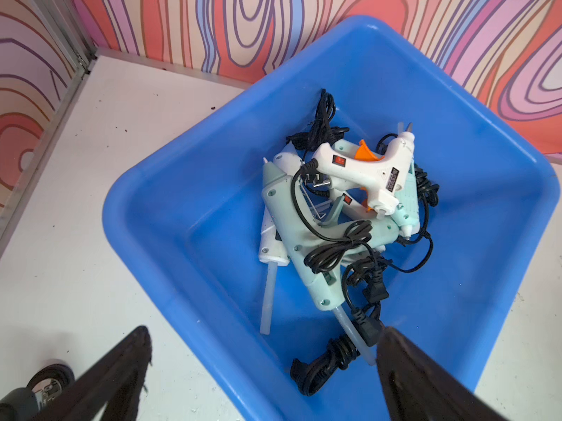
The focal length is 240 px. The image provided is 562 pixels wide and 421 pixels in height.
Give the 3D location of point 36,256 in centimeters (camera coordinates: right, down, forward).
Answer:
(-28.6, 5.1, 25.5)

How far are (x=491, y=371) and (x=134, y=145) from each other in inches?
22.21

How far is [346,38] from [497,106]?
1.056 ft

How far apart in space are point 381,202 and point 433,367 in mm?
209

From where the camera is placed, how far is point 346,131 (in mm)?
368

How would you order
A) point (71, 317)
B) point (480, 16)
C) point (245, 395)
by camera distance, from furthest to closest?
point (480, 16)
point (71, 317)
point (245, 395)

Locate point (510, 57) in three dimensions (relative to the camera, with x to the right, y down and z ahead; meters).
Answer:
(0.327, -0.207, 0.361)

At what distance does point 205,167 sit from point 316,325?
8.70 inches

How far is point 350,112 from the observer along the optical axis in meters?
0.40

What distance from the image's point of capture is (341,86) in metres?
0.37

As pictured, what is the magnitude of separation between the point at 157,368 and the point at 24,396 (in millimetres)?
105

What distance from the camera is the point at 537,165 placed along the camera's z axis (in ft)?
0.96

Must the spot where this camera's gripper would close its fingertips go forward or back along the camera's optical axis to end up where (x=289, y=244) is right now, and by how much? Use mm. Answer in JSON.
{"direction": "forward", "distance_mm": 159}

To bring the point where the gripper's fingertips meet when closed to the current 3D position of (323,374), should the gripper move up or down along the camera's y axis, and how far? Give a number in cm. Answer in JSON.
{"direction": "down", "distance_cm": 10.6}

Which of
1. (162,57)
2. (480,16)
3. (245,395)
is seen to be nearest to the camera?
(245,395)

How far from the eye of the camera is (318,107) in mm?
360

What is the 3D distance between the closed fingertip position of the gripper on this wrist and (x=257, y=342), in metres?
0.20

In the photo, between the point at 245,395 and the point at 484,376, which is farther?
the point at 484,376

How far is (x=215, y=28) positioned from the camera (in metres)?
0.34

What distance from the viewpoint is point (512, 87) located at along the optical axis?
0.40 m

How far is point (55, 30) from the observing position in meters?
0.32

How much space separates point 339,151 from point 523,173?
216 mm

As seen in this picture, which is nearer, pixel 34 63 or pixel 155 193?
pixel 155 193

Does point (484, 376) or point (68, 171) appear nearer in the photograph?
point (68, 171)

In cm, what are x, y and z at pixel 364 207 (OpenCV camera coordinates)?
(11.6, -0.4, 33.9)

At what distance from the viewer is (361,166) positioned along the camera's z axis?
26.9cm

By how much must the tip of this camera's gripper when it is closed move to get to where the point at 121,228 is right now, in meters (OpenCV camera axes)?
(-0.113, -0.036, 0.073)
